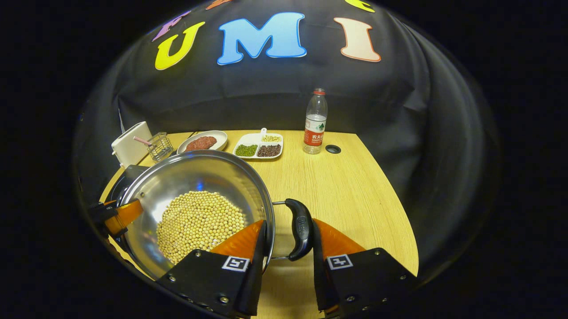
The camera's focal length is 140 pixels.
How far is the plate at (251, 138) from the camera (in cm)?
49.3
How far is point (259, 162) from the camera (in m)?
0.42
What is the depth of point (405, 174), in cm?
58.3
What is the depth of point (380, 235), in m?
0.21
